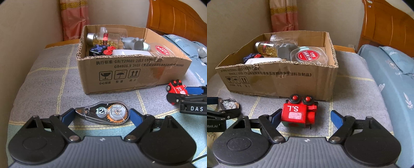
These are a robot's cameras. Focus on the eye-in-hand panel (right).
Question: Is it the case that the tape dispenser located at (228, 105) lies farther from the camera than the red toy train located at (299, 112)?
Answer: Yes

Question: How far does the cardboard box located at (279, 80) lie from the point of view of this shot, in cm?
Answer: Around 14.6 cm

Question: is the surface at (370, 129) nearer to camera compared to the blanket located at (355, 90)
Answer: Yes

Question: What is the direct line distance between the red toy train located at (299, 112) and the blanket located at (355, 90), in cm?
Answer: Around 14.3 cm

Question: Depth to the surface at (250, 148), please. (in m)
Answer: Around 0.041 m

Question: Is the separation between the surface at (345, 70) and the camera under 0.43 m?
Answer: Yes

